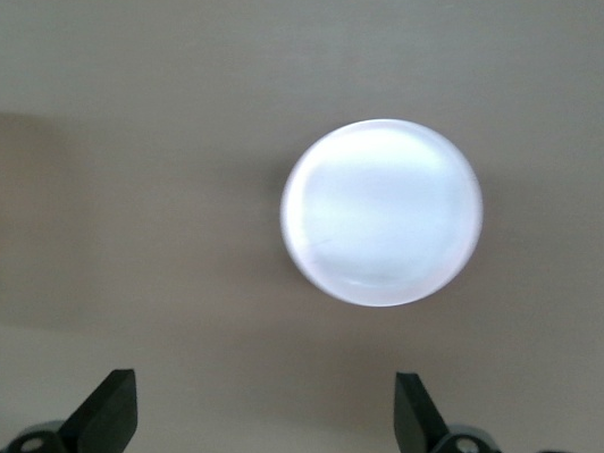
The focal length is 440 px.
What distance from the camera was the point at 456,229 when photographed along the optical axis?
420 millimetres

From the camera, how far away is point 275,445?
531 millimetres

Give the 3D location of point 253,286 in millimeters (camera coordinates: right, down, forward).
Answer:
(-53, 66, 481)

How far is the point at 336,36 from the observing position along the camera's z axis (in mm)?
403

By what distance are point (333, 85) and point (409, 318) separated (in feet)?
0.820

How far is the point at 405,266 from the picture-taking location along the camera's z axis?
1.451 ft

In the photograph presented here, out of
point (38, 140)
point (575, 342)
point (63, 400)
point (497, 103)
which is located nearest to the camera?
point (497, 103)

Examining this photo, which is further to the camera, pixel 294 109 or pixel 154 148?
pixel 154 148

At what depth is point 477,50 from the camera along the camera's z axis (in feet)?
1.278

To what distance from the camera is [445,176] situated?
0.408 metres

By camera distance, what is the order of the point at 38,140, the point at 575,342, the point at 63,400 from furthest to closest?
the point at 63,400 → the point at 38,140 → the point at 575,342

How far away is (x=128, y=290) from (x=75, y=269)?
69mm

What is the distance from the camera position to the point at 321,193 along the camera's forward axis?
0.433 meters

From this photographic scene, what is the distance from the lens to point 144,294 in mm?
504

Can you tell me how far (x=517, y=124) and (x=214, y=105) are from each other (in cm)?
28.8

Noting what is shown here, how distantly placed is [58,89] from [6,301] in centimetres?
27.3

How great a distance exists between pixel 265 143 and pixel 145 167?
13.3cm

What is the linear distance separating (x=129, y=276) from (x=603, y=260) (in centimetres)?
49.3

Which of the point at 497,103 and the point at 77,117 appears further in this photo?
the point at 77,117

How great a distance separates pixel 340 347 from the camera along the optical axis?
0.485m

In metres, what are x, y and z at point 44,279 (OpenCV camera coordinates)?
(-0.307, 0.064, 0.519)

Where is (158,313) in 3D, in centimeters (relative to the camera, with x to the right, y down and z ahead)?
(-16.7, 10.1, 50.8)
